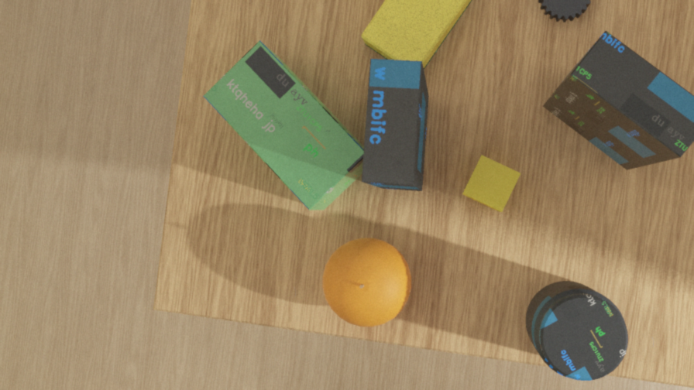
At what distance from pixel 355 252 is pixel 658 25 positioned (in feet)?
1.069

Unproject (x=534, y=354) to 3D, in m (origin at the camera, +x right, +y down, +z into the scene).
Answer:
(0.162, 0.139, 0.715)

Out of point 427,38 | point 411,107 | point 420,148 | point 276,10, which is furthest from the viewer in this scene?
point 276,10

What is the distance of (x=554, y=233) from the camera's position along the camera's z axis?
71.5 cm

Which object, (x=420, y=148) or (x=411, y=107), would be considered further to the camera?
(x=420, y=148)

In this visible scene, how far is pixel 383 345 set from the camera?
1.515 m

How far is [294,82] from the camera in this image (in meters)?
0.666

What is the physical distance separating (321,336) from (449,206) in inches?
33.63

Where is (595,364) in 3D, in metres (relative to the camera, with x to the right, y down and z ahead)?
(0.185, 0.127, 0.613)

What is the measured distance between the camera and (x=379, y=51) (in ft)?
2.354

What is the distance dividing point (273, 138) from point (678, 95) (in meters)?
0.305

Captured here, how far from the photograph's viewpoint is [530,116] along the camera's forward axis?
719mm

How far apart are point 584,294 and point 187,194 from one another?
36.1 centimetres

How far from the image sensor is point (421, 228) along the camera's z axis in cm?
72.9

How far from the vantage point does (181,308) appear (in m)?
0.755

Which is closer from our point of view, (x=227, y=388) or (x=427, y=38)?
(x=427, y=38)

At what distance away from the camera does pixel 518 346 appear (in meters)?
0.717

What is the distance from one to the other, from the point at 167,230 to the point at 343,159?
200 mm

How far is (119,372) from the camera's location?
1.578 m

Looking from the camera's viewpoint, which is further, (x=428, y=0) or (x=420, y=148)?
(x=428, y=0)

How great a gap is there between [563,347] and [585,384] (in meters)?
0.921

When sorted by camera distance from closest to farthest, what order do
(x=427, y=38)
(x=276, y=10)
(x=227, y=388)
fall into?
(x=427, y=38) < (x=276, y=10) < (x=227, y=388)

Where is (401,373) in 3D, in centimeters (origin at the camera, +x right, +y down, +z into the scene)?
(10.0, 32.7, 151.0)
